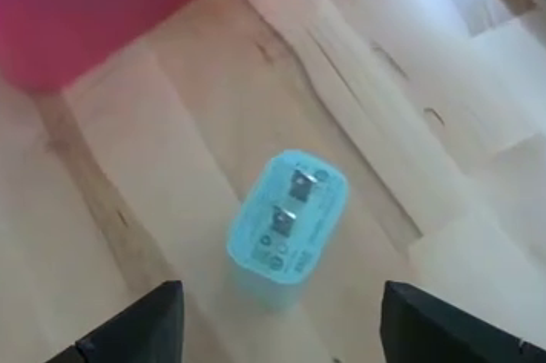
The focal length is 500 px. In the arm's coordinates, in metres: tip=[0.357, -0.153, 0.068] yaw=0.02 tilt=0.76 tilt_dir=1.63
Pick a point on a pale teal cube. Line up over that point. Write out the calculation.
Pale teal cube: pixel (284, 232)
Spot straight below the gripper: (282, 360)
Gap right in the image ≈ 0.000 m
Gap up in the image ≈ 0.032 m
Image right, in the arm's axes = (cos(yaw), sin(yaw)) = (cos(0.02), sin(0.02)) = (1.000, 0.020)
Image up, in the arm's axes = (-sin(yaw), cos(yaw)) = (-0.020, 1.000)
Move = gap right × image right + gap up × image up = 0.000 × (1.000, 0.020) + 0.032 × (-0.020, 1.000) = (-0.001, 0.032) m
New position = tip + move = (0.357, -0.153) + (-0.001, 0.032) = (0.356, -0.121) m
Distance to move = √((-0.001)² + 0.032²) = 0.032 m
Lined up before moving (within 0.02 m)? 0.032 ≥ 0.02, so no
